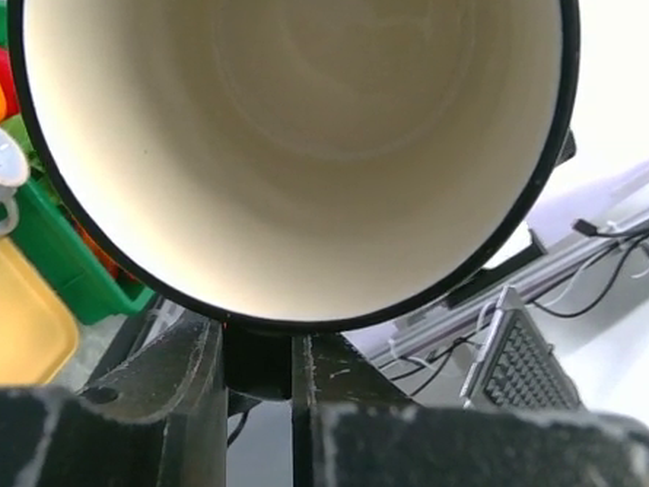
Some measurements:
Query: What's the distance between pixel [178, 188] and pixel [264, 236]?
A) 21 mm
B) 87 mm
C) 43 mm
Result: A
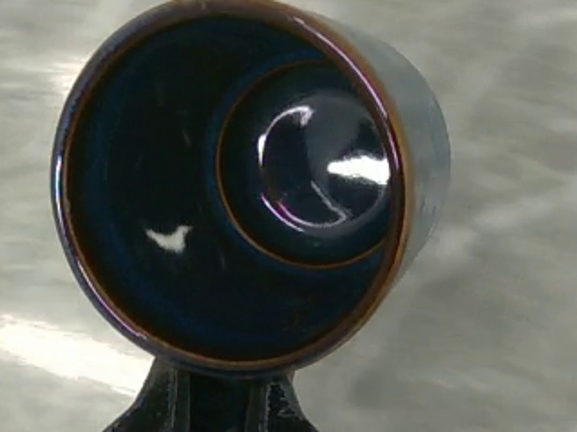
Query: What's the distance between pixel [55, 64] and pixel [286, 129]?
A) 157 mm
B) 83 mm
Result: A
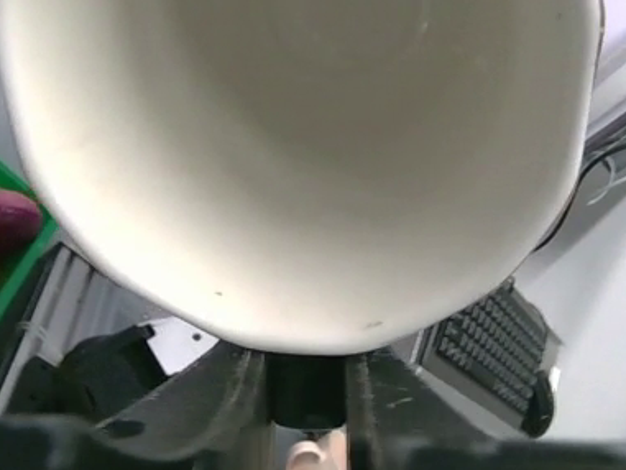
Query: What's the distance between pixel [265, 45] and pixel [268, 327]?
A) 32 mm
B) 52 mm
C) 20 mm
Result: B
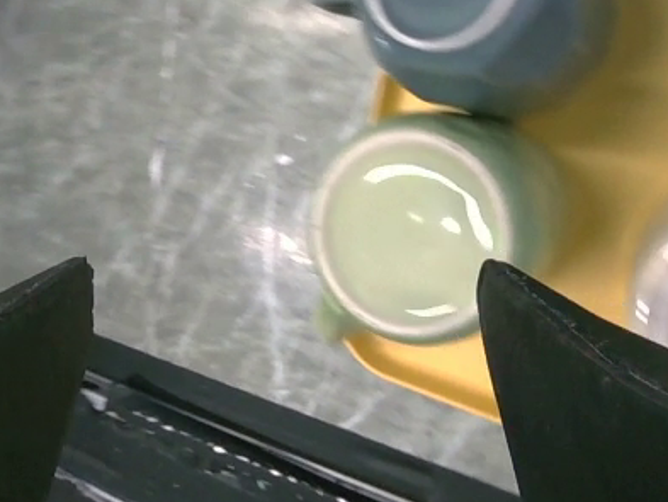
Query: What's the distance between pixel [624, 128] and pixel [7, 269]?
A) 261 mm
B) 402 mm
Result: B
